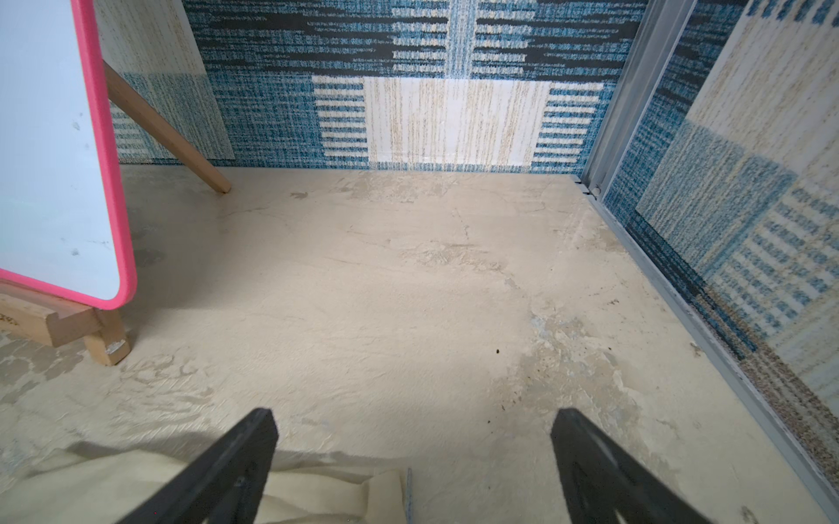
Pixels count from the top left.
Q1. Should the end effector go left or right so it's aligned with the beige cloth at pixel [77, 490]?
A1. left

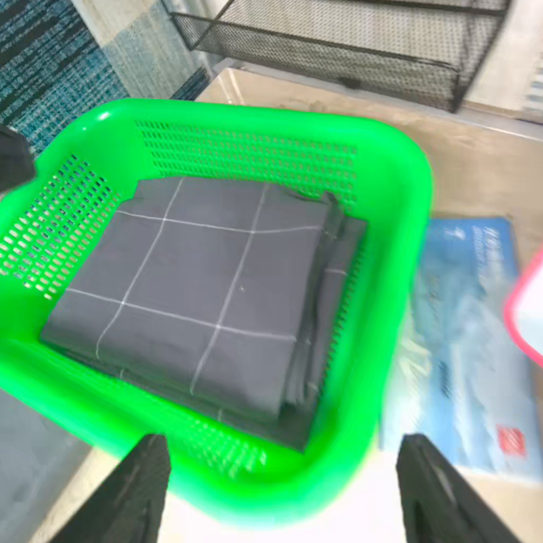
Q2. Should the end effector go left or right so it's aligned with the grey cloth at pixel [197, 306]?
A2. left

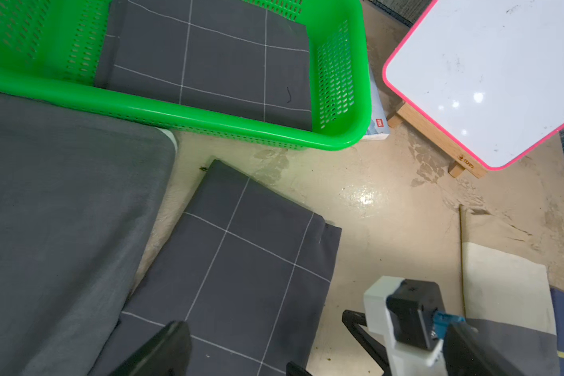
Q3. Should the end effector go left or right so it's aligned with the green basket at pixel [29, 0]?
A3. left

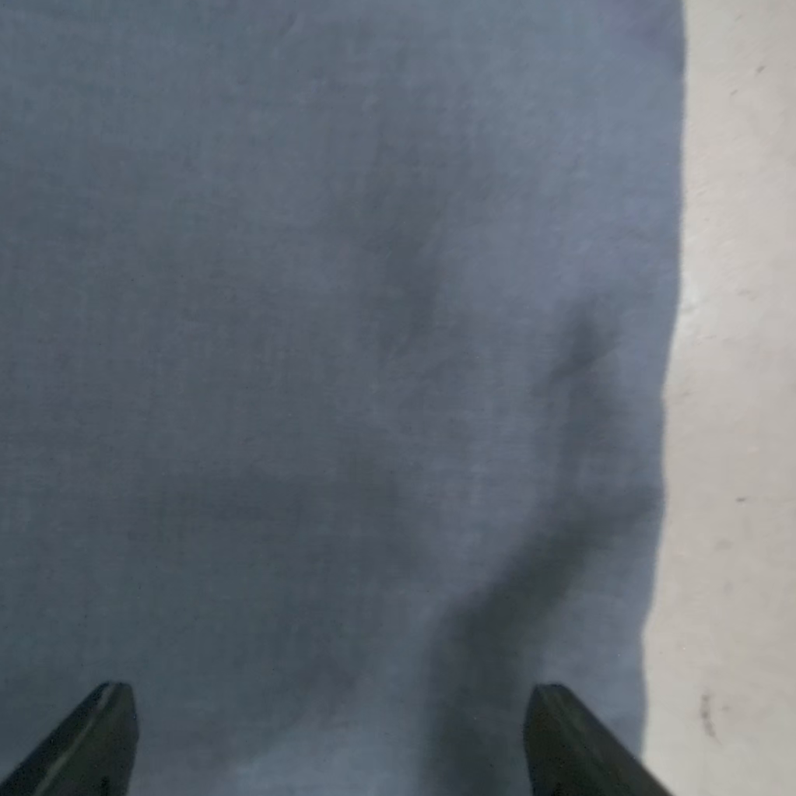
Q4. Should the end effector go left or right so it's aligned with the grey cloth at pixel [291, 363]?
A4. left

